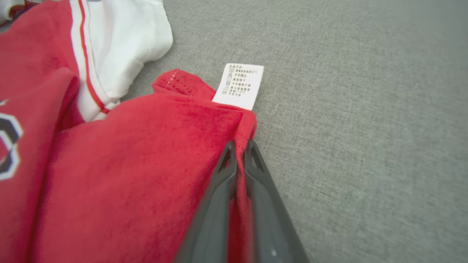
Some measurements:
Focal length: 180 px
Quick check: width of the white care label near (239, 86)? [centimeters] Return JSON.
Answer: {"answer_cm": 2.5}
